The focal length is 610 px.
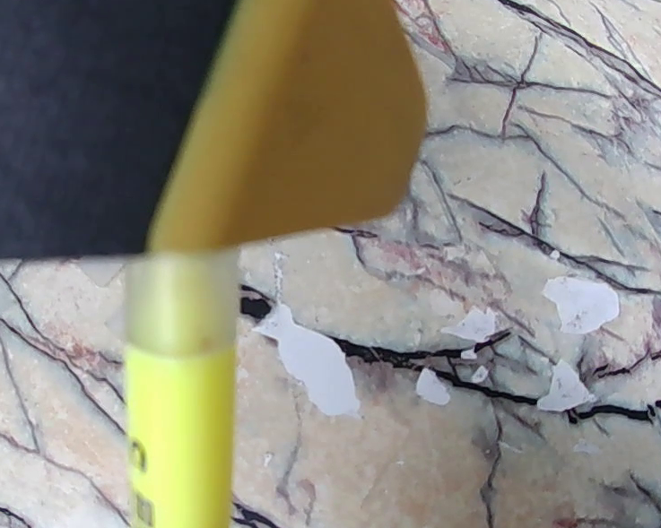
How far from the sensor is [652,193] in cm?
25.1

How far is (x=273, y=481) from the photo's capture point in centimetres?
21.2

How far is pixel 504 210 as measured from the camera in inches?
9.88

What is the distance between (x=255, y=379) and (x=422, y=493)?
0.258ft

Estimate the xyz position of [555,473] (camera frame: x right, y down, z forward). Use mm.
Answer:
(91, 78, 208)

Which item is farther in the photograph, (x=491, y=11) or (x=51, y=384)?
(x=491, y=11)

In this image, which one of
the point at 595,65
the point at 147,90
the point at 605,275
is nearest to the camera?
the point at 147,90

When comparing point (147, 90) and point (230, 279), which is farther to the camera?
point (230, 279)

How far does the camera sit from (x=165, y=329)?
6.7cm

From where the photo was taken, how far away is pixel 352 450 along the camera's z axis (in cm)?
21.6

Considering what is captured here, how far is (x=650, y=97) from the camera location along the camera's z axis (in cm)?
27.3

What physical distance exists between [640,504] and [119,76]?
24.2 centimetres

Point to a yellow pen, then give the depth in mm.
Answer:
[179, 463], 70 mm

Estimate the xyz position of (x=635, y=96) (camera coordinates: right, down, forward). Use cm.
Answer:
(16.6, -8.3, 27.3)

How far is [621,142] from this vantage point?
0.262m

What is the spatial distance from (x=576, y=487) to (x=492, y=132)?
0.157m

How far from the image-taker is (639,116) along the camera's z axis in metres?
0.268

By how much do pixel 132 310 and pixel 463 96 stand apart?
0.240m
